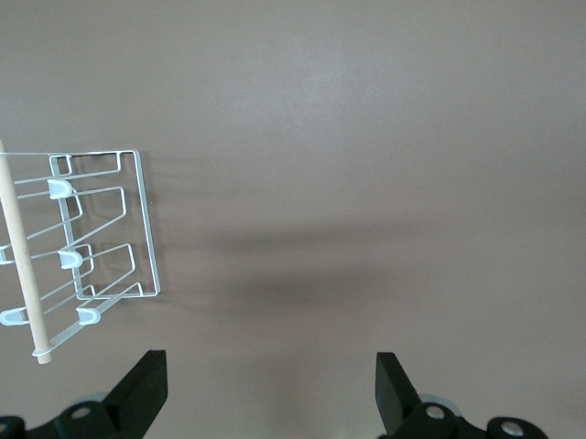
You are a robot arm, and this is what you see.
Please report the left/right offset of the rack @ (22,261) from the gripper. Give it in inches. Leave out the unit. Use signs: + is right.
-11.3
how far is the rack @ (22,261) in front of gripper along the direction its pointing
Give it in inches. Leave out the unit.
8.6
